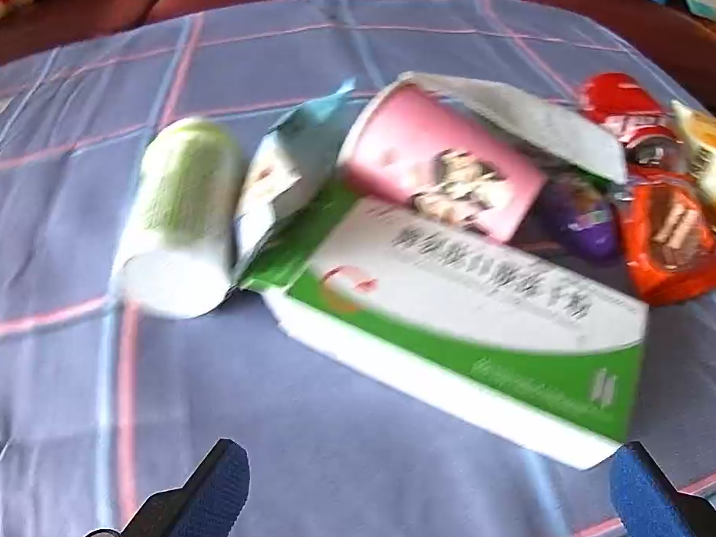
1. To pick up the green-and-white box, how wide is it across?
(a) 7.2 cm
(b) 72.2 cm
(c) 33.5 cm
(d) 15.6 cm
a
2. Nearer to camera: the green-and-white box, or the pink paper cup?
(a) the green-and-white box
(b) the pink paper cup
a
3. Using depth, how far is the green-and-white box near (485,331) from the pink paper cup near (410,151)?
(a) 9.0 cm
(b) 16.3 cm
a
